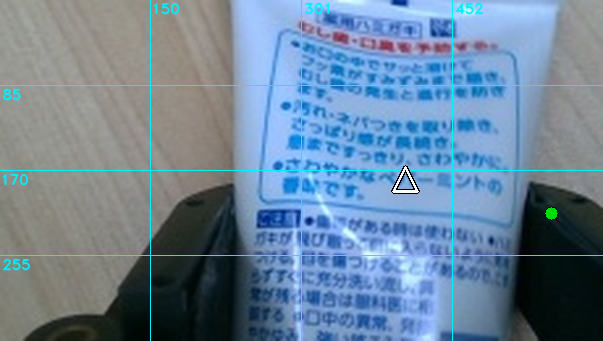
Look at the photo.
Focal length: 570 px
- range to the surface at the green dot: 8.0 centimeters.
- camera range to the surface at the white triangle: 7.8 centimeters.
